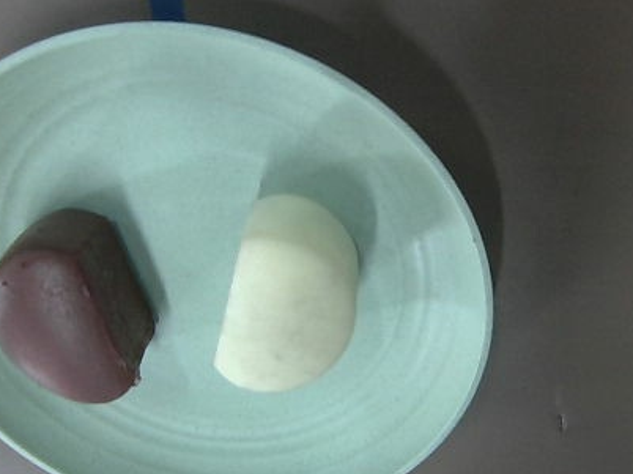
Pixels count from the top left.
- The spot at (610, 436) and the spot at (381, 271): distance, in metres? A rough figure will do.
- 0.12 m
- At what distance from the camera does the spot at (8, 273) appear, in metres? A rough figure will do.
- 0.23 m
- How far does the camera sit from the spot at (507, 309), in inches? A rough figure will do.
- 10 in
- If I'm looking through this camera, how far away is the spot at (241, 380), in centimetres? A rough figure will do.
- 24 cm
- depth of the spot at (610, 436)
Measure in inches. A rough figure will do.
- 11 in
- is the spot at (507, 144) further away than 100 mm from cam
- yes
